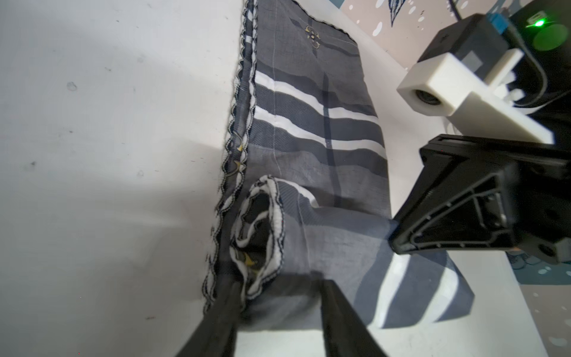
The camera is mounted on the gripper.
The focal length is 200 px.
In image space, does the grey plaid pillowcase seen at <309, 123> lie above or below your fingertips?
The grey plaid pillowcase seen at <309, 123> appears above the fingertips in the picture.
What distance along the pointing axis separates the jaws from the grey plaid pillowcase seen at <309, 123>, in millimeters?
Still 139mm.
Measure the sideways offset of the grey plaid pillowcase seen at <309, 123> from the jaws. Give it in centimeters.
Close to 2.7cm to the right.
